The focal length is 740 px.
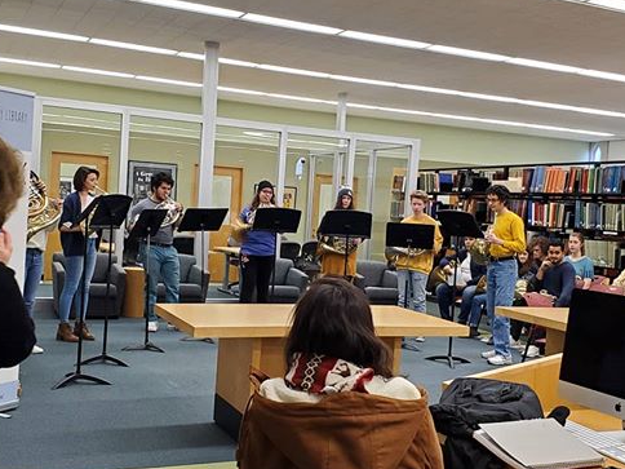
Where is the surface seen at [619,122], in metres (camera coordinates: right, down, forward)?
(5.45, -2.00, 13.28)

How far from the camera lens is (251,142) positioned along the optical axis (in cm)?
991

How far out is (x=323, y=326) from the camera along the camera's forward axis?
1.82m

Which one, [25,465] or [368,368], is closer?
[368,368]

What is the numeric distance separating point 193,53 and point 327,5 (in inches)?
119

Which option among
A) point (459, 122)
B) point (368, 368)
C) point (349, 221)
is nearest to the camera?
point (368, 368)

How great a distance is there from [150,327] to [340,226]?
2.08 meters

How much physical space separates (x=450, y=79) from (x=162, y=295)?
5007mm

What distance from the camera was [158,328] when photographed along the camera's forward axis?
712 centimetres

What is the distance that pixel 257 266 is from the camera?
6921 mm

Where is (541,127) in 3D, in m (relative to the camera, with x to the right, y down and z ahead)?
(4.53, -2.12, 14.71)

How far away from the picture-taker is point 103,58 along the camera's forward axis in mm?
10018

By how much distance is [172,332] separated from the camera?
7.01 metres

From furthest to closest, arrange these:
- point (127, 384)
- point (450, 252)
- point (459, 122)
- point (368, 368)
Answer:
point (459, 122), point (450, 252), point (127, 384), point (368, 368)

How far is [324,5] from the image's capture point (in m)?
6.83

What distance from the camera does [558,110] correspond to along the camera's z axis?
12.4 m

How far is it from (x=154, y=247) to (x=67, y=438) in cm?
297

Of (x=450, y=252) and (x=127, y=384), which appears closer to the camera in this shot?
(x=127, y=384)

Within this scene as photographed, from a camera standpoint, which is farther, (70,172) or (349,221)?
(70,172)

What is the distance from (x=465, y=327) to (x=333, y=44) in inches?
193

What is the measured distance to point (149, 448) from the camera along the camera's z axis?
12.6 ft

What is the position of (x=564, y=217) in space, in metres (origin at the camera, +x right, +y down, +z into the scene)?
(3.14, -0.21, 9.27)

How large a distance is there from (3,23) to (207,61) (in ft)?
7.72
